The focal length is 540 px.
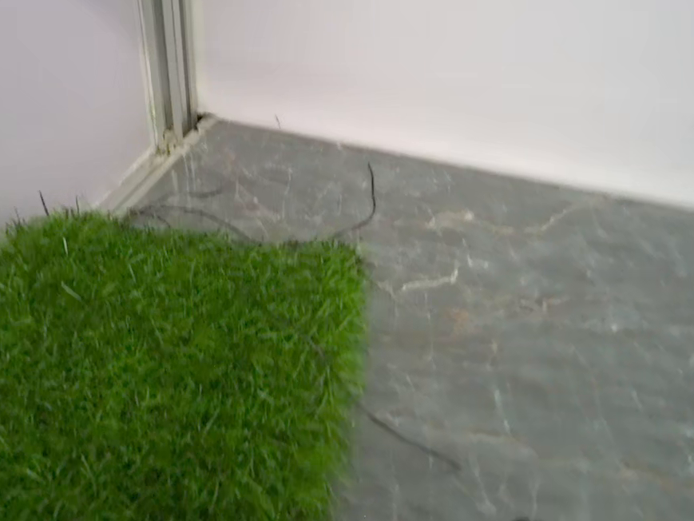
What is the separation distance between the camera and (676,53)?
398 mm

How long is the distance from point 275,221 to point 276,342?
0.128 metres

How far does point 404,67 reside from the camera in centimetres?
43.6

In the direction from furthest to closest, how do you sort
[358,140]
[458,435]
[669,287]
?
[358,140] > [669,287] > [458,435]

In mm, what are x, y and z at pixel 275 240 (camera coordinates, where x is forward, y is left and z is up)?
(346, 48, 12)

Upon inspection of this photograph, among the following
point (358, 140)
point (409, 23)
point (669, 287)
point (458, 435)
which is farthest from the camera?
point (358, 140)

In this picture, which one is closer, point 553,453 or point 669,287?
point 553,453

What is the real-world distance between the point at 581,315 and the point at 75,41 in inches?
14.20

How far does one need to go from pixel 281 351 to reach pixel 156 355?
0.187 feet

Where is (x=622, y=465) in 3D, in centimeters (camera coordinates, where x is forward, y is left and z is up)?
(26.1, -11.2, -8.1)

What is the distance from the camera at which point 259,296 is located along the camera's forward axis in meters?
0.267

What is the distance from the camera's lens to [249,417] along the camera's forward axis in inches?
8.56

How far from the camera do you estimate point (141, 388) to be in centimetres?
22.0

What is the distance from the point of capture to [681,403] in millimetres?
291

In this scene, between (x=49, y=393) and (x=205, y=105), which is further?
(x=205, y=105)

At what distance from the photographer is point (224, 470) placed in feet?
0.654

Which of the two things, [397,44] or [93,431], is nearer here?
[93,431]

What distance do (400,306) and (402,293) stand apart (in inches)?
0.40

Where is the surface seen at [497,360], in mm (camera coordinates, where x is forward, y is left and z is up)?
(296, -71, -47)

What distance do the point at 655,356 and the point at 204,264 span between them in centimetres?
23.1

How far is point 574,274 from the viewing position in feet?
1.159

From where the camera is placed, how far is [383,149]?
0.459 m

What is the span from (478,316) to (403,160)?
0.515 feet
